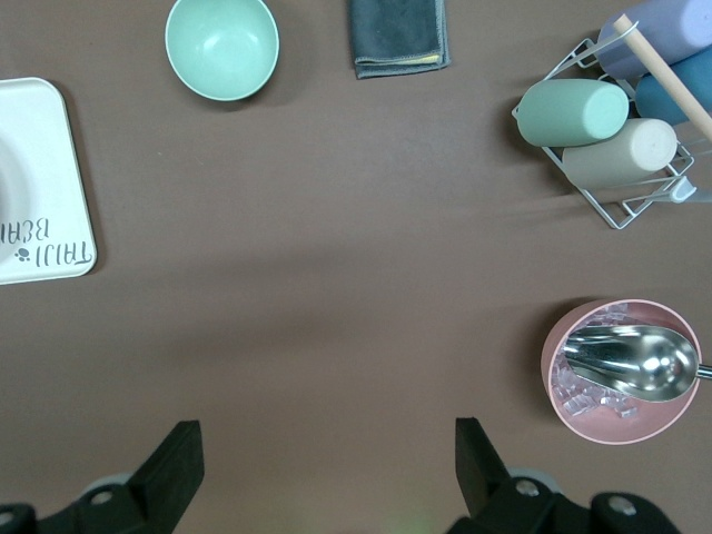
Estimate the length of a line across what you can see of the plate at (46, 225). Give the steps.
Real size ≈ 26.5 cm
Edge pixels: (48, 82), (48, 278)
Apparent size = 278 − 82 = 196 px
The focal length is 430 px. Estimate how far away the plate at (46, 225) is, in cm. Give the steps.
Depth = focal length × real size ÷ apparent size = 430 × 26.5 ÷ 196 = 58.1 cm
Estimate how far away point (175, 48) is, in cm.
52.0
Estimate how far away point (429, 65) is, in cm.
56.1
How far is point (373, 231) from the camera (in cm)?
60.4
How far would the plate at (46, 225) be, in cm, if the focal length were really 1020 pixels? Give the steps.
Depth = focal length × real size ÷ apparent size = 1020 × 26.5 ÷ 196 = 137.9 cm
